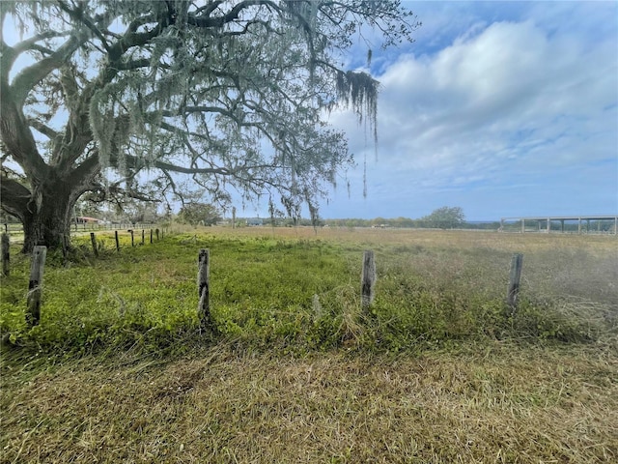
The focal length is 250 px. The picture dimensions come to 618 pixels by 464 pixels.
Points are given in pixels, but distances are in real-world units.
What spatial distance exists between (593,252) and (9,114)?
54.0 feet

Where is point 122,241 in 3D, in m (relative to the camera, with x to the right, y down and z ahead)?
(-9.98, 0.49, 13.39)

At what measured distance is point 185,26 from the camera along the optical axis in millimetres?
4527

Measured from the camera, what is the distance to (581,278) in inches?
203

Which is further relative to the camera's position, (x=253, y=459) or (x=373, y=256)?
(x=373, y=256)

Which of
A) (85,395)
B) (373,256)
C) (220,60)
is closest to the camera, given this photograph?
(85,395)

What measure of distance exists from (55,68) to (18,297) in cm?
521

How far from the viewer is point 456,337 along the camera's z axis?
3.03m

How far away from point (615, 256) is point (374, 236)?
23.7 feet

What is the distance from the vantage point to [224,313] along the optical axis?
321 centimetres

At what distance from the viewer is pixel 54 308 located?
9.75ft

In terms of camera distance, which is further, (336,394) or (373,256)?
(373,256)

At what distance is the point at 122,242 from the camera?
511 inches

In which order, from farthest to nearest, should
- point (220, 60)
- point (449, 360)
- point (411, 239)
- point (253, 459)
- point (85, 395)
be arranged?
1. point (411, 239)
2. point (220, 60)
3. point (449, 360)
4. point (85, 395)
5. point (253, 459)

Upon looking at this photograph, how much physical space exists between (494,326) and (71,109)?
949 centimetres

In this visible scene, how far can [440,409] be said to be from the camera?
1.96 m

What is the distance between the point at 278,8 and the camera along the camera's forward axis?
470 cm

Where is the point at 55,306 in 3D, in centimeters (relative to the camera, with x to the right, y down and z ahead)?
(-310, 92, 307)

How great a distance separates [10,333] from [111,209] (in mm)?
10536

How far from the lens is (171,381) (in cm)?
220

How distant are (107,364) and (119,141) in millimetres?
4614

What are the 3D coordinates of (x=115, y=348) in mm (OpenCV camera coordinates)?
(-1966, 1181, 2545)

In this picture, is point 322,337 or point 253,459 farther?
point 322,337
